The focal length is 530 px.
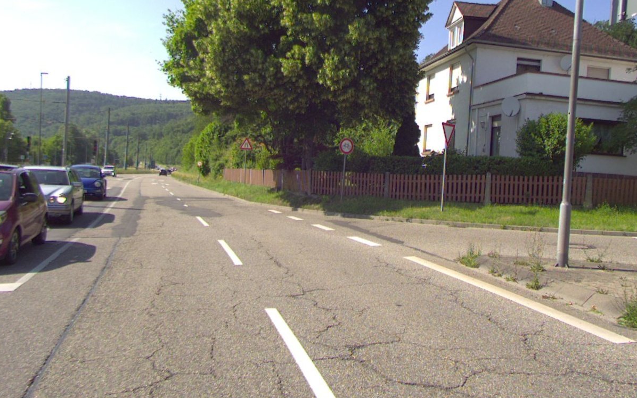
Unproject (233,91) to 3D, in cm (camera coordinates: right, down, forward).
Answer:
(-308, -375, 1911)

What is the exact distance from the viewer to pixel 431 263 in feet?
28.8

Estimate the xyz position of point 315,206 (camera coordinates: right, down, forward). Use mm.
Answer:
(-123, 262, 19860)

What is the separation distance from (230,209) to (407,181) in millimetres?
6747

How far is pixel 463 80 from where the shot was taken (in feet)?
90.3

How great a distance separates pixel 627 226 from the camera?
1377 centimetres

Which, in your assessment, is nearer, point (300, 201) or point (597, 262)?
point (597, 262)

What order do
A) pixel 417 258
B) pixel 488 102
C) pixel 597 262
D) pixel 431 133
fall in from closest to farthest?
pixel 597 262
pixel 417 258
pixel 488 102
pixel 431 133

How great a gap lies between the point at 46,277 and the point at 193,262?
2.15 m

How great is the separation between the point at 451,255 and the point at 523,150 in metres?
10.2

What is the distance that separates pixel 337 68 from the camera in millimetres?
18288

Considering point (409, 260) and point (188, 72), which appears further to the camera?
point (188, 72)

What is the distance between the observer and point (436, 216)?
16.2 metres

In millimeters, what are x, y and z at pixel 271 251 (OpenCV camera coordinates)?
(-851, 938, 9871)

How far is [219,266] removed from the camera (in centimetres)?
835

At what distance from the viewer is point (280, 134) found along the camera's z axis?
22641mm

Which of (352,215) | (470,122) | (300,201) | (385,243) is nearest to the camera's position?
(385,243)

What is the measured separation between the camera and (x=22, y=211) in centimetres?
876

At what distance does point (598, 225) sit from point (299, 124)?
37.0 feet

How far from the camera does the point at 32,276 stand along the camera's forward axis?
7.33m

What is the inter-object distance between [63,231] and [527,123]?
14.9m

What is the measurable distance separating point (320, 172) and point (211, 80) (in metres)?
5.47
